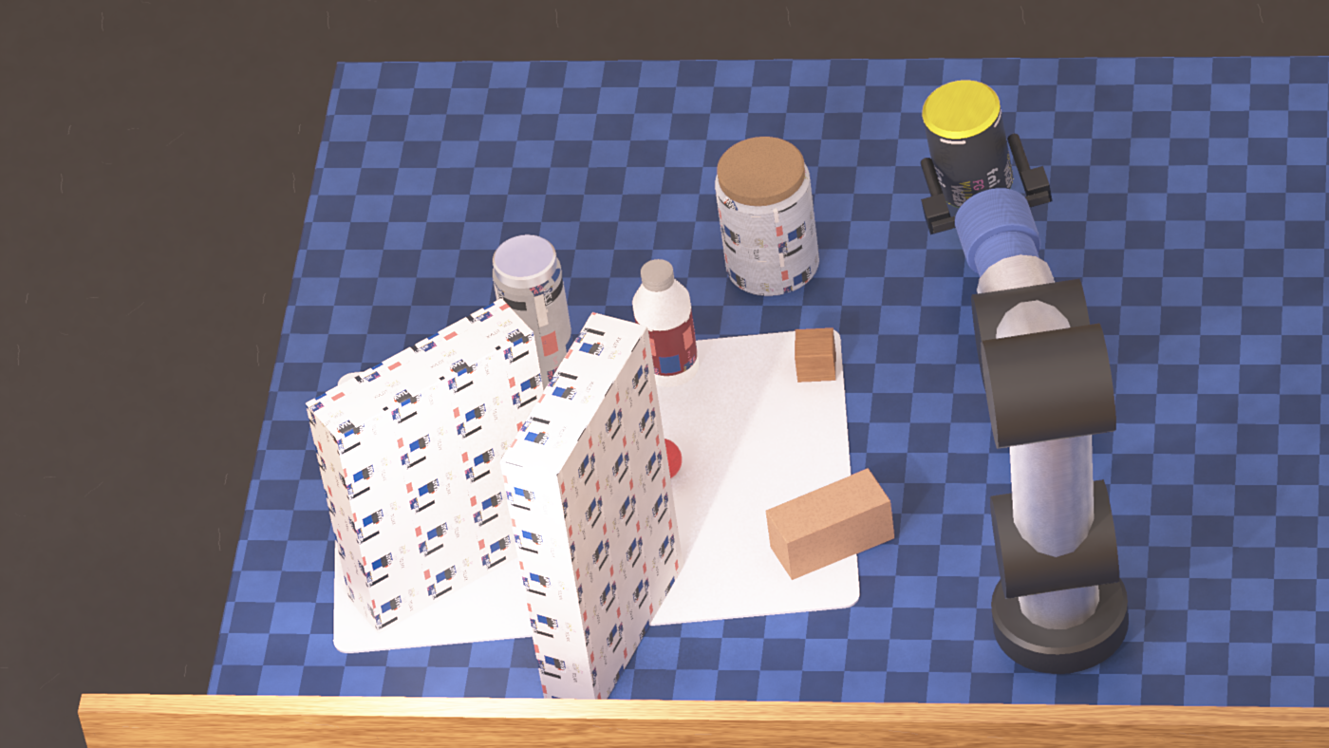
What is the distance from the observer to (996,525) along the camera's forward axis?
4710 millimetres

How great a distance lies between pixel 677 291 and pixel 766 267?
134 mm

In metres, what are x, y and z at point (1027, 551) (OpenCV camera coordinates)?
(0.316, 0.154, 4.687)

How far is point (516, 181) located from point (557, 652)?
68.7 cm

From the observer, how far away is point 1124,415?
498.3 centimetres

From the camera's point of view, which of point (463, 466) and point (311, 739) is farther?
point (463, 466)

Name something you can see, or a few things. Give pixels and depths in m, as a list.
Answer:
- box [593, 510]: 4.666 m

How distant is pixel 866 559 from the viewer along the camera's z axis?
16.053ft

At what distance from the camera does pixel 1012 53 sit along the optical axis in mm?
6654

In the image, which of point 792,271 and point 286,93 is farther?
point 286,93

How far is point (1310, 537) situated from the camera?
485.6cm

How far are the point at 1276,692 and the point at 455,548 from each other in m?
0.752

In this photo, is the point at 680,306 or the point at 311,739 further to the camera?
the point at 680,306

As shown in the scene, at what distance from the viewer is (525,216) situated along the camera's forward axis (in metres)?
5.246

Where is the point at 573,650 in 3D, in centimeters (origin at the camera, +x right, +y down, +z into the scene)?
(-8.0, 24.4, 473.9)

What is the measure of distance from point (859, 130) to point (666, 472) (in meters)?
0.606

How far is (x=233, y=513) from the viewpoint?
625.3cm

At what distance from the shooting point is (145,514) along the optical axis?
20.560 ft
